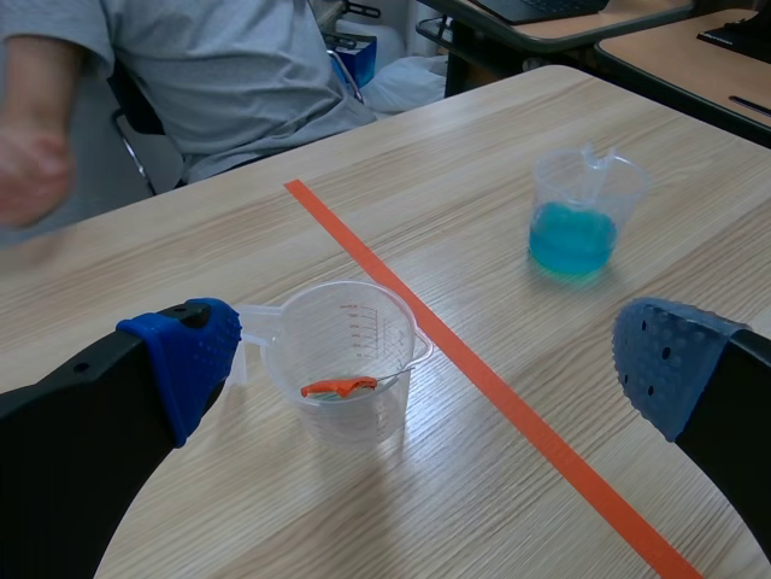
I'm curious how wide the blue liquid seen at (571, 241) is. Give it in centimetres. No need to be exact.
7cm
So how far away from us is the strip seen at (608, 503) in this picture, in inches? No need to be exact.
12in
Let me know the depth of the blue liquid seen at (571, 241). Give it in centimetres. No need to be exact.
41cm
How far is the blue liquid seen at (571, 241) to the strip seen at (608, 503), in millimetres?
209mm
